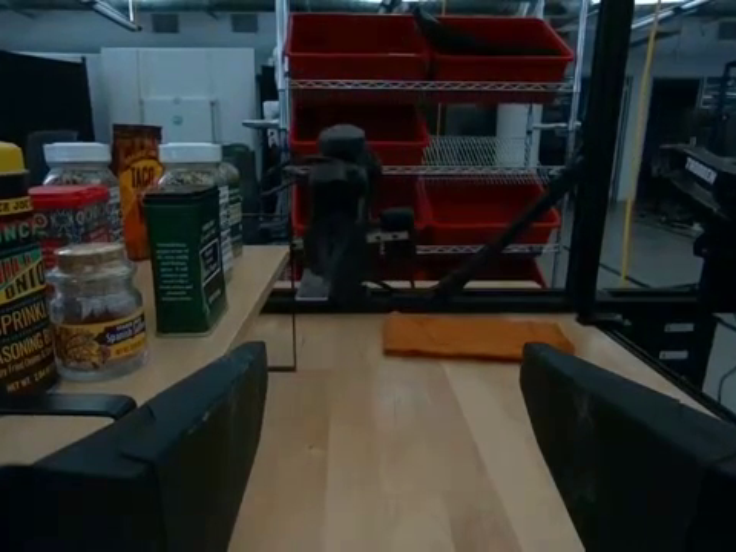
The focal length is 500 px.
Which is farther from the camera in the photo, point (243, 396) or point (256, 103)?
point (256, 103)

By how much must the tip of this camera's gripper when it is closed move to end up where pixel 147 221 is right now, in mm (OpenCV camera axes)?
(-128, -50, 158)

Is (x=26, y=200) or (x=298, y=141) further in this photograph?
(x=298, y=141)

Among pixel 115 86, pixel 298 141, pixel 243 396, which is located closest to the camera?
pixel 243 396

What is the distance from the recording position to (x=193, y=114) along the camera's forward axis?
4459mm

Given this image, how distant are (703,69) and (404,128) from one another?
172.95 inches

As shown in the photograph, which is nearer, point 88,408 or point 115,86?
point 88,408

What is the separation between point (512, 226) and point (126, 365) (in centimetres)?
65.6

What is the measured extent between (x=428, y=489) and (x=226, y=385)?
13.46 inches

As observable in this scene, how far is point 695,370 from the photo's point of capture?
82.9 centimetres

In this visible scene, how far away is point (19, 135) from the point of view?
372.9 cm

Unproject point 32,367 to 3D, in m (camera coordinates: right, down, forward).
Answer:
(-0.144, 0.039, 0.208)

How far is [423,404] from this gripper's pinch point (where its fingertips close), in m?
0.416

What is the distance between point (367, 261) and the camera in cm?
58.9

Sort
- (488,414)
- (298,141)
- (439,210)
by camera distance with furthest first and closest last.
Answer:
1. (439,210)
2. (298,141)
3. (488,414)

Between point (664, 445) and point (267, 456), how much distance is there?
0.393m

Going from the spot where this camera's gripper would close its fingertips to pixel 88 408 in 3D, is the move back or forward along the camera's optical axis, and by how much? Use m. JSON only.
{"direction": "forward", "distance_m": 0.084}

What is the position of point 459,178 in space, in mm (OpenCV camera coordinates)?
(414, -442, 2275)

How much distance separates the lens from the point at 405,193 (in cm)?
224.8

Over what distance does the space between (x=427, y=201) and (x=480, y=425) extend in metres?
1.832

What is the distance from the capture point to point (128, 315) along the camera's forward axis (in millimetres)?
232

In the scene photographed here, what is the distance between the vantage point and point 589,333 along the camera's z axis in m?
0.709

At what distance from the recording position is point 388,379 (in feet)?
1.836

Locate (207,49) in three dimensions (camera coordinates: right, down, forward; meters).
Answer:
(-1.421, -2.004, 4.365)

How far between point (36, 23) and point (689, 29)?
609.6cm

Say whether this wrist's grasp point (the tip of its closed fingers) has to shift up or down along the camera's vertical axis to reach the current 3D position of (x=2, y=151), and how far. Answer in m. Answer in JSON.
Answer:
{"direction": "up", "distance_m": 0.069}

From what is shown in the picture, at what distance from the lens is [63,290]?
0.713 feet
